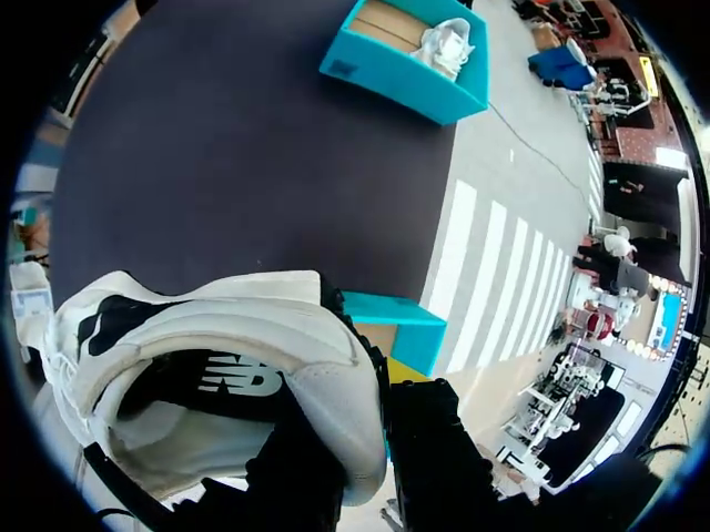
Point (270, 309) and point (429, 344) differ in depth, and the closer of them is point (270, 309).
The real-world distance between point (176, 261) and point (270, 309) is approximately thirty-seven centimetres.
As for point (454, 233) and point (533, 139), the farther away is point (533, 139).
The z-distance from the camera to point (430, 323) is thirty-six centimetres.
The distance between the lens and point (176, 261) is thirty centimetres.
The z-distance from the camera to point (422, 106) is thirty-eight centimetres.
The actual distance between point (429, 344) and point (422, 106) is close to forty-seven centimetres.
